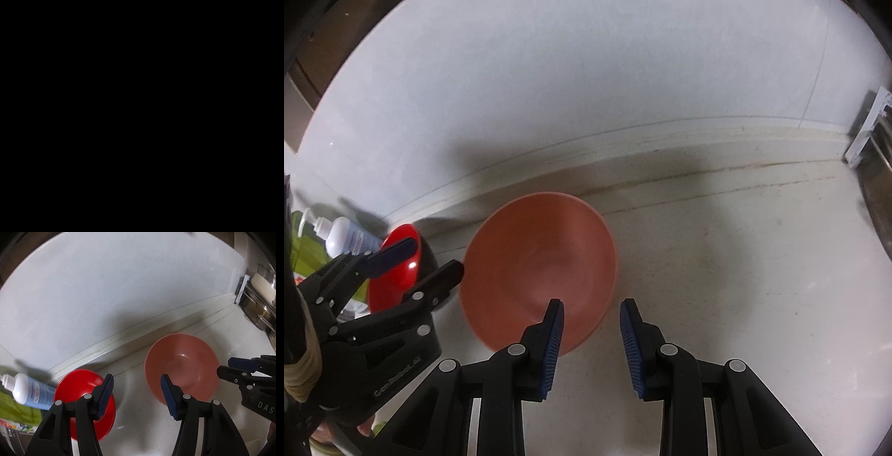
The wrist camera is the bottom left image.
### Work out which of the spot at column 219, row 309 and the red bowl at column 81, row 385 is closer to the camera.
the red bowl at column 81, row 385

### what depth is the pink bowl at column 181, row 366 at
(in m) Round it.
about 0.19 meters

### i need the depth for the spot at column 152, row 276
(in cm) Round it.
about 13 centimeters

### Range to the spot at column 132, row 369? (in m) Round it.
about 0.21 meters

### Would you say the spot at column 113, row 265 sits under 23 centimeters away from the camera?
yes

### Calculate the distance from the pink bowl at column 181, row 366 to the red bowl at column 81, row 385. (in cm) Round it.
about 19 centimeters

